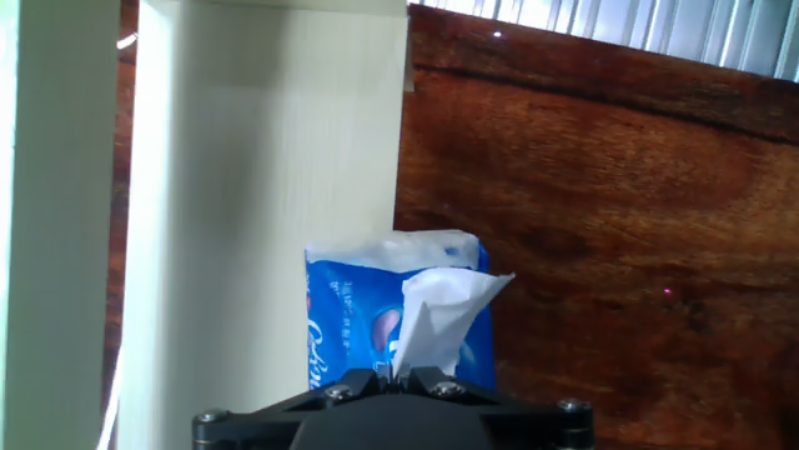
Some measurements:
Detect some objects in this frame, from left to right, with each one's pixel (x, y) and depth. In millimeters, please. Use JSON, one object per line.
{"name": "cream wooden board", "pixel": [59, 59], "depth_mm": 261}
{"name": "cream wooden board", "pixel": [260, 133], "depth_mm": 350}

